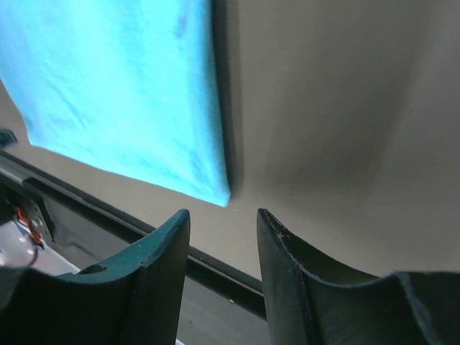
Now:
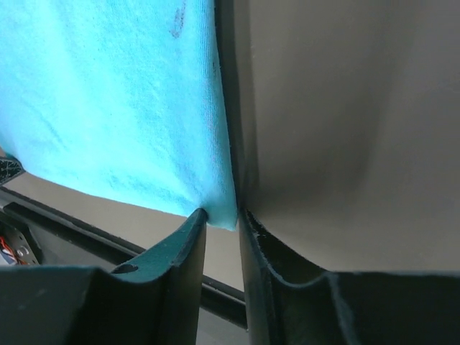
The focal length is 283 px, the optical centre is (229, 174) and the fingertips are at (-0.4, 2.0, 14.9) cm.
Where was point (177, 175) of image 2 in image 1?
[179, 153]
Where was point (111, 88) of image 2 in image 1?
[124, 76]
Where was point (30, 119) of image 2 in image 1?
[54, 100]
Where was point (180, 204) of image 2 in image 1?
[177, 181]
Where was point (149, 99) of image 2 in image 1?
[156, 88]
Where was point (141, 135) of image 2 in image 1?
[146, 118]
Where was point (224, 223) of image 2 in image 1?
[217, 200]
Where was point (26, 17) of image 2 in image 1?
[59, 14]
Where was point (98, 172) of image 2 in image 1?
[111, 150]
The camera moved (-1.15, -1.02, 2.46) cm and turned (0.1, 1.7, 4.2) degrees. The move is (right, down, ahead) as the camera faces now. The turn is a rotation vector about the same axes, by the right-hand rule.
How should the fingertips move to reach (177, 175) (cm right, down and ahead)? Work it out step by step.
In image 1: (179, 153)
Lens distortion: small
With the camera's turn undone = (179, 153) rotated by (-0.1, -1.7, -4.2) degrees = (169, 157)
Disparity in y = 157 - 175 = -18 px
Pixels from centre = 157 - 174 = -17 px
Depth = (focal length * move down - pixels from centre * move ahead) / disparity = (283 * (-1.02) - (-17) * 2.46) / (-18) = (-288.66 - (-41.82)) / (-18) = -246.84 / (-18) = 13.7 cm
Right of the camera = (x - centre x) * depth / focal length = (177 - 229) * 13.7 / 283 = -2.5 cm
Down from the camera = (y - centre y) * depth / focal length = (175 - 174) * 13.7 / 283 = 0.0 cm
From the fingertips = (right, down, depth) - fingertips = (-2.5, 0.0, 13.7) - (-0.4, 2.0, 14.9) = (-2.1, -2.0, -1.2) cm
Would the fingertips close on that exact spot? no
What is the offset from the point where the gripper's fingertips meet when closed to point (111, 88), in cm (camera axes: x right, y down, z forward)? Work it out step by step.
In image 1: (124, 76)
Lens distortion: small
With the camera's turn undone = (124, 76) rotated by (-0.1, -1.7, -4.2) degrees = (107, 84)
Disparity in x = 107 - 111 = -4 px, too small to triangulate
Depth ~ 14.1 cm
Right of the camera ~ -6.0 cm
Down from the camera ~ -4.4 cm
From the fingertips = (right, down, depth) - fingertips = (-6.0, -4.4, 14.1) - (-0.4, 2.0, 14.9) = (-5.6, -6.4, -0.8) cm
Would the fingertips close on that exact spot? no
